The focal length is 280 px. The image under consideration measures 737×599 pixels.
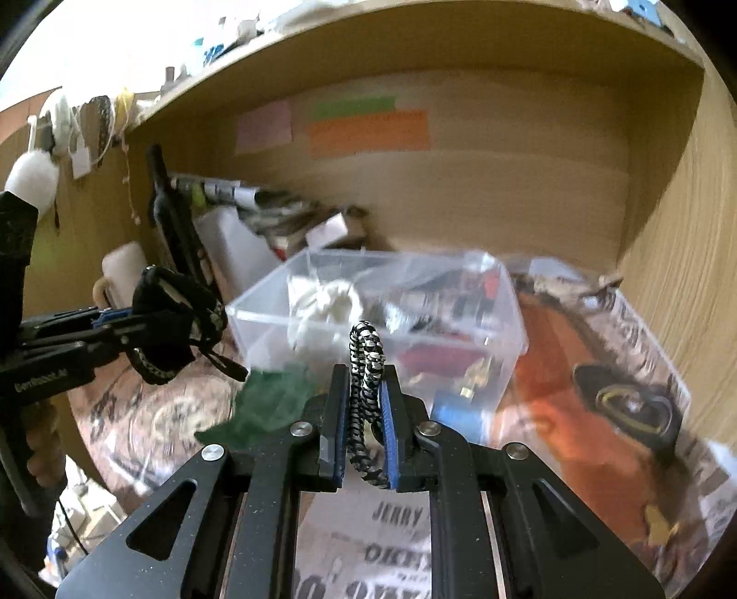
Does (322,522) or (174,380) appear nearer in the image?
(322,522)

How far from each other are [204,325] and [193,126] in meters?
0.524

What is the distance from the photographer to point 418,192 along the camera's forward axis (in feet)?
1.339

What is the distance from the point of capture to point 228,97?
31.6cm

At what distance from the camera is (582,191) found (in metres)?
0.293

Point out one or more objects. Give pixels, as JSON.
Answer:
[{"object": "green cloth", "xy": [271, 402]}, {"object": "clear plastic box", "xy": [505, 331]}]

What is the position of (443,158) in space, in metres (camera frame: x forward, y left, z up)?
(0.364, -0.120, 0.215)

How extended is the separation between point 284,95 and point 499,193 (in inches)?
15.45

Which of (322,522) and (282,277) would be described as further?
(282,277)

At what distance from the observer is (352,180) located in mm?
438

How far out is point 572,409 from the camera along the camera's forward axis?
191 millimetres

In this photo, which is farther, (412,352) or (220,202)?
(220,202)

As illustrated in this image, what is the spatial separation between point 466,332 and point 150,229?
21.44 inches

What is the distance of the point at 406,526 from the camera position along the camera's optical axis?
0.137 metres

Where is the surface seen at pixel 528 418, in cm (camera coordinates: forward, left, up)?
(19.7, -14.1, -9.6)

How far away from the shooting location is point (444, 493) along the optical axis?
0.054 metres

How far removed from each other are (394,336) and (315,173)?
0.373 m

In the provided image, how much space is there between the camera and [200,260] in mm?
387
